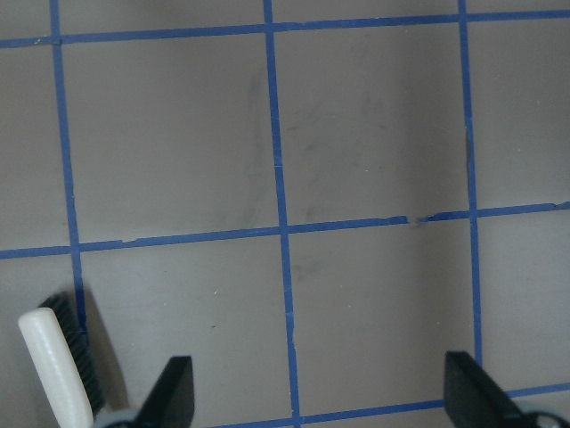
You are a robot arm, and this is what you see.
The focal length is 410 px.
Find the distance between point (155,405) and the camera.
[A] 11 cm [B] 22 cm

A

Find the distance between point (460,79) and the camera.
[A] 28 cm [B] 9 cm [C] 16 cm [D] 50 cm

D

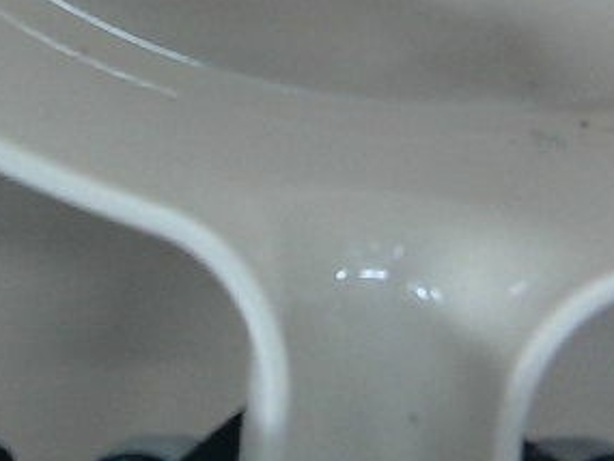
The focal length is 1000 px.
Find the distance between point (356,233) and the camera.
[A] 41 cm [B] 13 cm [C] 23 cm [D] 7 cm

B

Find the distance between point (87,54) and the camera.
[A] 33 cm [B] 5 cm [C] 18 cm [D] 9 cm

C

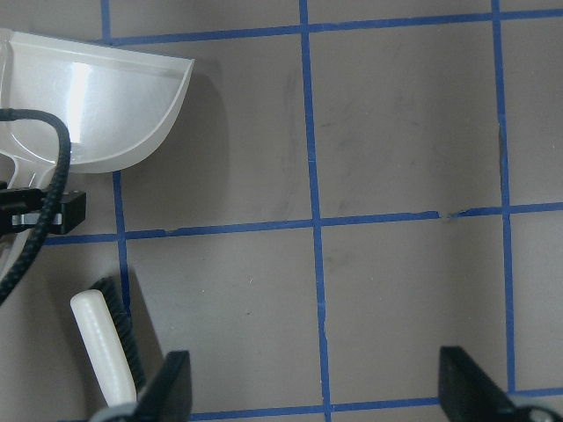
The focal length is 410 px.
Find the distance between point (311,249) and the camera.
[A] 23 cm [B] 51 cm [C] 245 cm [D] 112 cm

B

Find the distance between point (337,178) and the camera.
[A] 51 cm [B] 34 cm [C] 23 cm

A

